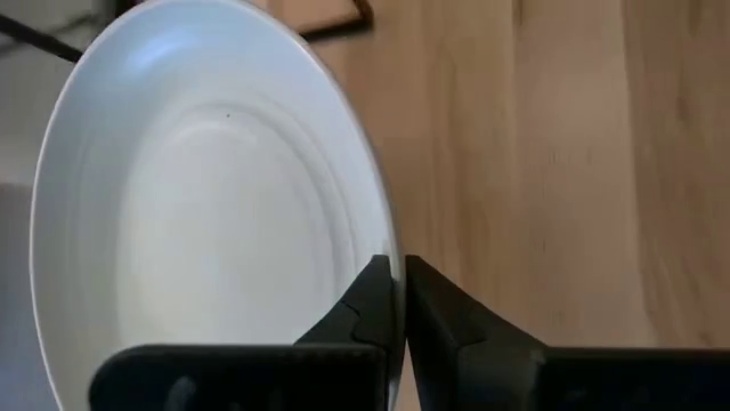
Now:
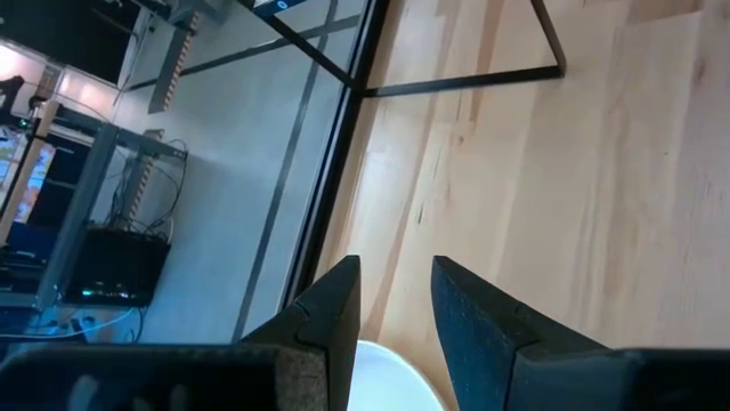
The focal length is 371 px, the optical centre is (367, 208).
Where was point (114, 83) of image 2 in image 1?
out of view
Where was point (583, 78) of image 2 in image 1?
[395, 29]
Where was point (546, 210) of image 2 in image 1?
hidden
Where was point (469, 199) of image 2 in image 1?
hidden
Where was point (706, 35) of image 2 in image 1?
out of view
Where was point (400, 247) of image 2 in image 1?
hidden
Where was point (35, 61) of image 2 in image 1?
out of view
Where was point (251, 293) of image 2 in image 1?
hidden
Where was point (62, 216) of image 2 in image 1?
out of view
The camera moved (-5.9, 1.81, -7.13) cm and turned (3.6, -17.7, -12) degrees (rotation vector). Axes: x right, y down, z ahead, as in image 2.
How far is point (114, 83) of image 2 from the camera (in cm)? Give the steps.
Match in image 1: out of view, so can't triangulate
Depth by eye: about 360.2 cm
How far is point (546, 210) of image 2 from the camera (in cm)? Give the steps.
Match in image 1: hidden, so can't triangulate
Depth by eye: about 25.6 cm
